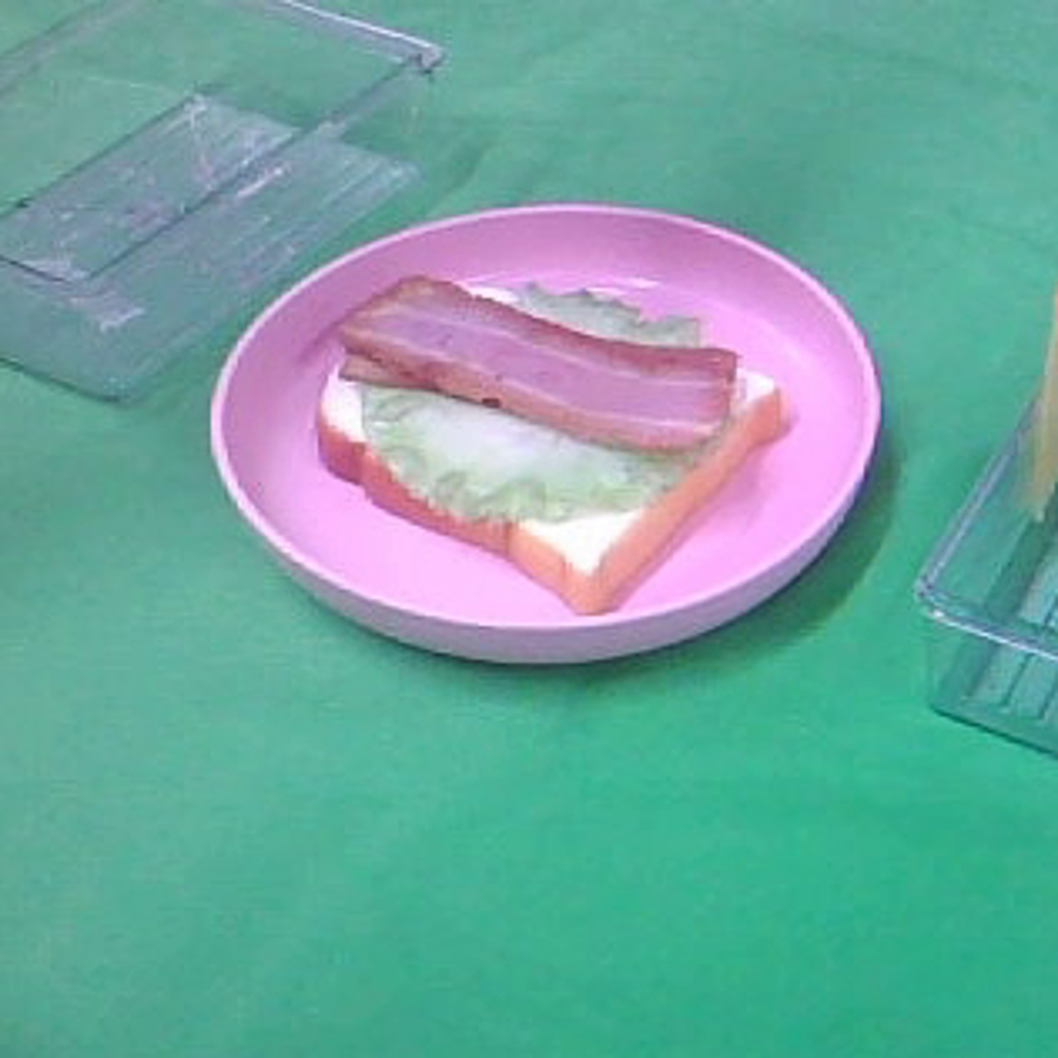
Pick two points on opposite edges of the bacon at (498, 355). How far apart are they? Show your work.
Actual span ≈ 12.8 cm
Edge pixels: (345, 318), (728, 412)
Span in the image = √((728 − 345)² + (412 − 318)²) = 394 px
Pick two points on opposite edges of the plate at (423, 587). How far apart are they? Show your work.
Actual span ≈ 20.1 cm
Edge pixels: (212, 433), (875, 433)
Span in the image = 875 − 212 = 663 px
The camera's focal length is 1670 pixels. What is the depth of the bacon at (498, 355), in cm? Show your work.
Distance = focal length × actual span / span in the image = 1670 × 12.8 / 394 = 54.3 cm
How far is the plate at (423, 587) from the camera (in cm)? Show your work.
Distance = focal length × actual span / span in the image = 1670 × 20.1 / 663 = 50.6 cm
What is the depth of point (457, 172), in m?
0.657
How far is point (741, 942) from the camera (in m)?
0.420
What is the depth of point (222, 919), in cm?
42.3
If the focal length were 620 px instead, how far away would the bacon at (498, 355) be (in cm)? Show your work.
Distance = focal length × actual span / span in the image = 620 × 12.8 / 394 = 20.1 cm
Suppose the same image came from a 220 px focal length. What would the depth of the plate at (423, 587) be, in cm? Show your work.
Distance = focal length × actual span / span in the image = 220 × 20.1 / 663 = 6.7 cm
